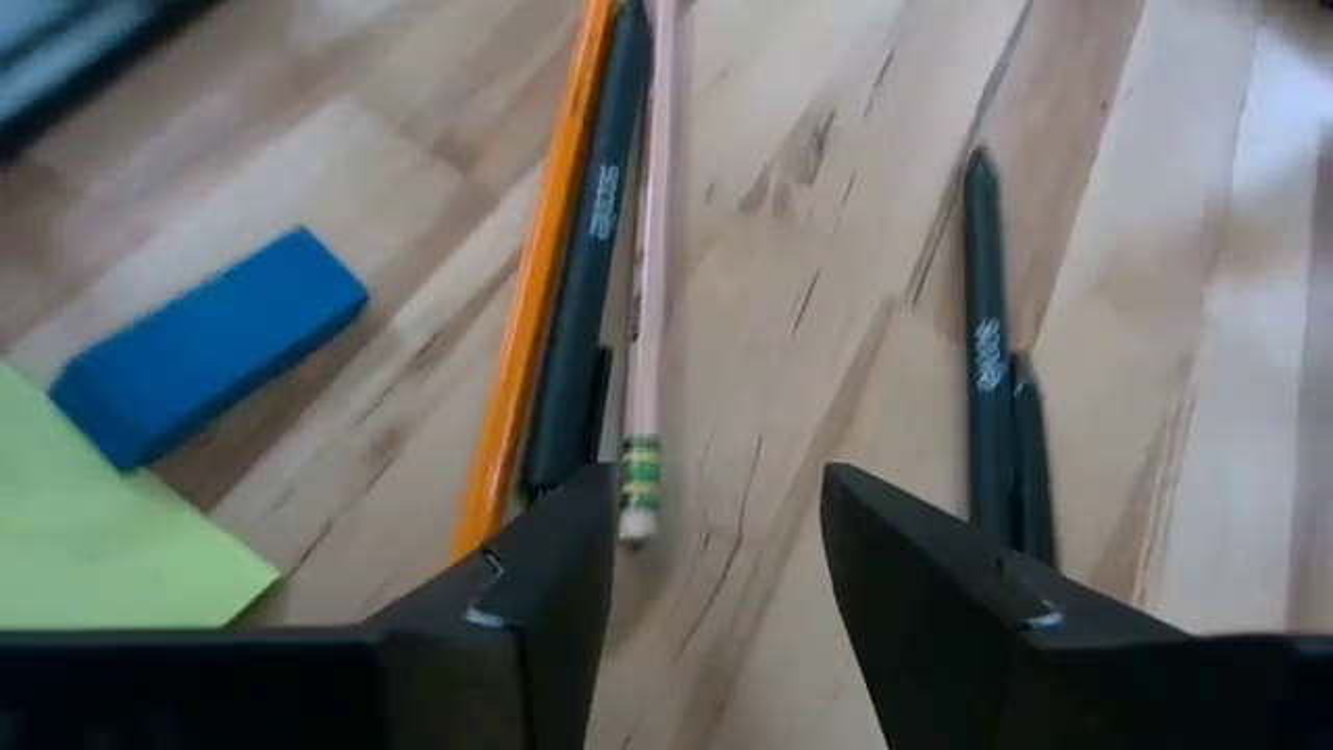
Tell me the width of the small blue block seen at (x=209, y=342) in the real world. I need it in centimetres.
About 2.1 centimetres across.
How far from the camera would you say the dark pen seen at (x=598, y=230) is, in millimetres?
Estimated at 150 millimetres.
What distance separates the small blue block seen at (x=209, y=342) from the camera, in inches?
I'd estimate 4.6 inches.
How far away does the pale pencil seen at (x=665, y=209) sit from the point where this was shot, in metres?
Around 0.162 metres.
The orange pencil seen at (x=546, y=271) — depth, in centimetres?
Roughly 14.4 centimetres from the viewpoint.
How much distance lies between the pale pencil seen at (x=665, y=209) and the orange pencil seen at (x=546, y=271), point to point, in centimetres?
That's roughly 3.6 centimetres.
